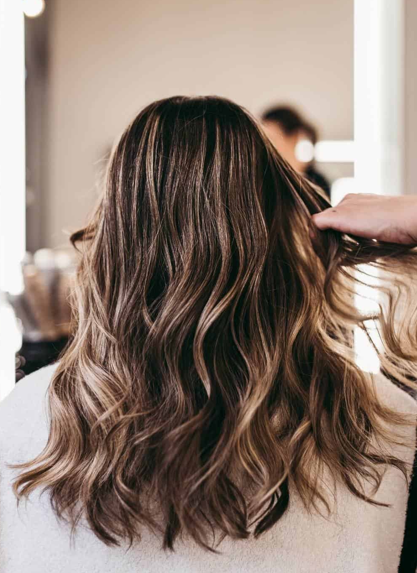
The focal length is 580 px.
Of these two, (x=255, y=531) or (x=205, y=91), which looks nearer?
(x=255, y=531)

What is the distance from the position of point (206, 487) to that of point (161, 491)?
5 centimetres

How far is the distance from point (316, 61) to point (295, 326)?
151 cm

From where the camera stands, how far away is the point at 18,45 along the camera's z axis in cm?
182

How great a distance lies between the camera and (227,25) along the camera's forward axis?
1.93m

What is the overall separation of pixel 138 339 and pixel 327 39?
1.61 m

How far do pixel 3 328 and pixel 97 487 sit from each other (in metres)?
1.30

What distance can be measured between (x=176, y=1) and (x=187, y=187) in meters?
1.54

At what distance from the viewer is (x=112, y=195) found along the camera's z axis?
666 millimetres

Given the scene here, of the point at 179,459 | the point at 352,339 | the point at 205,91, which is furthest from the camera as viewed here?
the point at 205,91

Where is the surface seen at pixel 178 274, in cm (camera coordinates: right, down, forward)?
(-3, -1, 65)

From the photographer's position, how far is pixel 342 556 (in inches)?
25.5

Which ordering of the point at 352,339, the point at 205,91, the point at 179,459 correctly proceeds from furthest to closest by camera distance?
the point at 205,91 > the point at 352,339 > the point at 179,459

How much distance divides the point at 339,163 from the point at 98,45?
905 millimetres

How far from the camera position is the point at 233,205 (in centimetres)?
65

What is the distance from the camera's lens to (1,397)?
1568 mm

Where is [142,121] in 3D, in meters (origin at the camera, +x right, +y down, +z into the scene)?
(-0.08, -0.19, 0.68)

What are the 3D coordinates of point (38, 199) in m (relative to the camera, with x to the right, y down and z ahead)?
(-0.56, -0.29, 1.88)

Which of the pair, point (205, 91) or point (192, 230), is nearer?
point (192, 230)

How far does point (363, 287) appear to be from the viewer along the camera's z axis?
1.76 metres

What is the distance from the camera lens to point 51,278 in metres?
1.52

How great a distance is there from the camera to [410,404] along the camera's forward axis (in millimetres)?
719

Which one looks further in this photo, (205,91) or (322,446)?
(205,91)
